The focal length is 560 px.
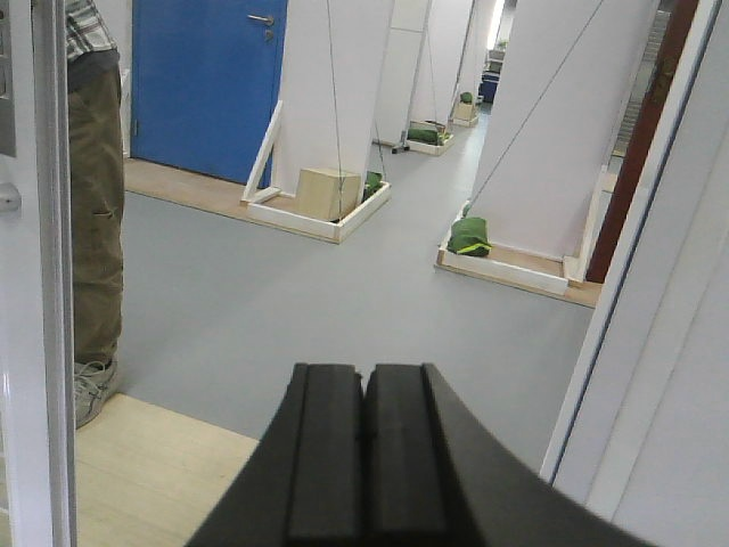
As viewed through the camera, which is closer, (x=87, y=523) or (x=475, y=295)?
(x=87, y=523)

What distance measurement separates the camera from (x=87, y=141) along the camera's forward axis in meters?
1.21

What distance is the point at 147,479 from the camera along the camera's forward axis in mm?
1282

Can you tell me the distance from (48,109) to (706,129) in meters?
0.64

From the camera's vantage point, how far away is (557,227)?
10.296 ft

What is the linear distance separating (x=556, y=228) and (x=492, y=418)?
1702mm

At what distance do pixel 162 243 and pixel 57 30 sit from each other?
6.812 feet

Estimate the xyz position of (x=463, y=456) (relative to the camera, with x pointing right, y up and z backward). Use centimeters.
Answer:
(1.5, -2.9, -8.0)

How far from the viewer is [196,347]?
183.2 centimetres

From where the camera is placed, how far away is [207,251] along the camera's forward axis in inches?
101.72

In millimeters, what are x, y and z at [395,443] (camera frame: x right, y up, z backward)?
(6, -29, -86)

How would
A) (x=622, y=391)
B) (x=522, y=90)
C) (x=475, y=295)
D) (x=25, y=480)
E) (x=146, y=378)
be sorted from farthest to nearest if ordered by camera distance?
(x=522, y=90), (x=475, y=295), (x=146, y=378), (x=25, y=480), (x=622, y=391)

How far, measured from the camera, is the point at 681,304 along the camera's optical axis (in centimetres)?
48.5

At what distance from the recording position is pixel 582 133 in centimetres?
295.9

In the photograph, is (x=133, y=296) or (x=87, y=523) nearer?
(x=87, y=523)

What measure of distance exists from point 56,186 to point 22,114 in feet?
0.28

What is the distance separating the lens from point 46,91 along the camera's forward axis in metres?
0.61

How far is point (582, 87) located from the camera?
9.494ft

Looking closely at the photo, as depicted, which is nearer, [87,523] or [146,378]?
[87,523]

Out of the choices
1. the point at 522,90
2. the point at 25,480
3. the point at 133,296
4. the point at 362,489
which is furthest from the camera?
the point at 522,90

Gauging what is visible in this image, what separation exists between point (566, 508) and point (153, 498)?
4.426 feet

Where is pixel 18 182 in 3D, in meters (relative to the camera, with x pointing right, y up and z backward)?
(-0.379, 0.079, -0.640)

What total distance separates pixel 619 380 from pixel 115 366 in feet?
4.46
